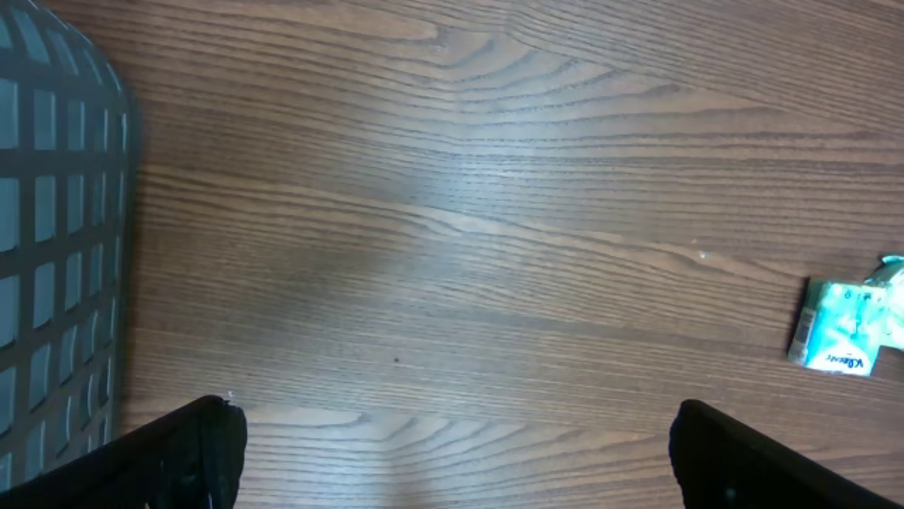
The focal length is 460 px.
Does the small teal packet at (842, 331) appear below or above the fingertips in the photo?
above
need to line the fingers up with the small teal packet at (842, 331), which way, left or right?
right
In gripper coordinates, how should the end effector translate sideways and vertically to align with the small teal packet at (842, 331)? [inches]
right: 12.5 / down: 5.8
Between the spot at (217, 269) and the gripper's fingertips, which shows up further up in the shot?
the spot at (217, 269)
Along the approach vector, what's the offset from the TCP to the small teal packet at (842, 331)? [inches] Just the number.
9.3
